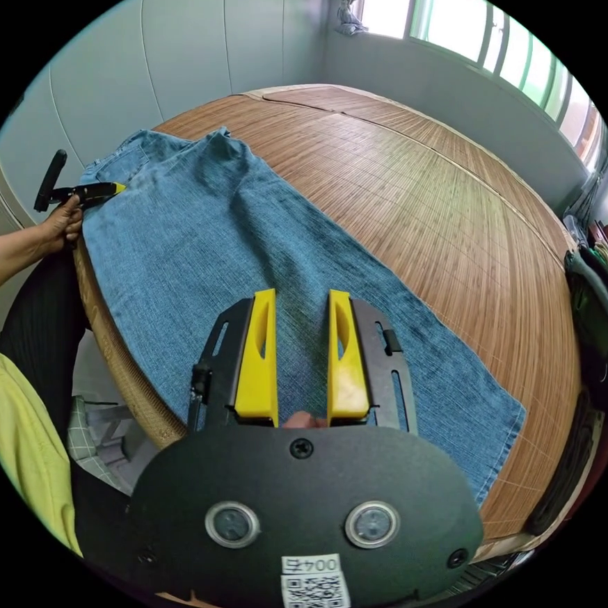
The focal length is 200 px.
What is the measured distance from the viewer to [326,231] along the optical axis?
0.701 ft

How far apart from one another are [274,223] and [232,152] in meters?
0.192

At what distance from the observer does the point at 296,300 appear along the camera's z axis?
0.183 meters

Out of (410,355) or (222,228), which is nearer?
(410,355)

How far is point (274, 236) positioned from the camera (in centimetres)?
20.7

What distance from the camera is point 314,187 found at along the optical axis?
25.6 cm

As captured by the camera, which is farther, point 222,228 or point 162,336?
point 222,228

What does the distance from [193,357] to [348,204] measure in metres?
0.262

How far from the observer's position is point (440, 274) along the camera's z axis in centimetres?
21.3

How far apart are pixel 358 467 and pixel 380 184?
1.150ft

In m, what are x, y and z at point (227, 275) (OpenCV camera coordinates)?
(-0.078, -0.029, 0.190)

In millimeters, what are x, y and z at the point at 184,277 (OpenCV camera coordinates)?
(-130, -28, 187)

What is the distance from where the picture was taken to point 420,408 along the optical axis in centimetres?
15.4

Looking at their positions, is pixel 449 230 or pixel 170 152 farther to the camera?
pixel 170 152

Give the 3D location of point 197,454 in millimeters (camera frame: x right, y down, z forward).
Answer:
(-31, 44, 41)

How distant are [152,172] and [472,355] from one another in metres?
0.626

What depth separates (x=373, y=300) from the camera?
0.187 metres

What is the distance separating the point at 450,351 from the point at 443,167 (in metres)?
0.458

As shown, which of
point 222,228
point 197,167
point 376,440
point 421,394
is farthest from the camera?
point 197,167

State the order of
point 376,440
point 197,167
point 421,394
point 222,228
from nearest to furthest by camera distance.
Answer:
point 376,440 < point 421,394 < point 222,228 < point 197,167

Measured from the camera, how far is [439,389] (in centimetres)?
15.8

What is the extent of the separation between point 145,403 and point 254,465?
0.613ft

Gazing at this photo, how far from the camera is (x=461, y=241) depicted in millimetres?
240
